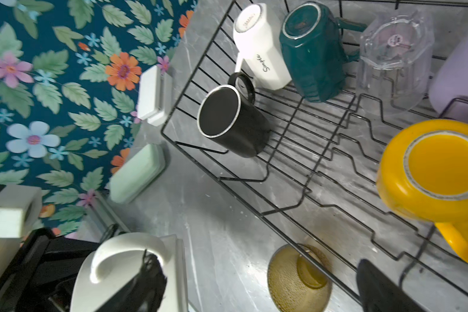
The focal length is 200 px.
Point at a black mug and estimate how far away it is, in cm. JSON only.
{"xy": [231, 122], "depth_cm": 27.2}
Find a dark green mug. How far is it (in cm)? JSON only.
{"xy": [315, 56], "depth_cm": 24.3}
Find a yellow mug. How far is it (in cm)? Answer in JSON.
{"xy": [442, 179], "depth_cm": 15.2}
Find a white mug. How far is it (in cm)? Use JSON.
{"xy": [257, 23], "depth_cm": 27.5}
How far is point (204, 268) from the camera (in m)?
0.38
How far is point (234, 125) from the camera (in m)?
0.27
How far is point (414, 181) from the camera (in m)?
0.16
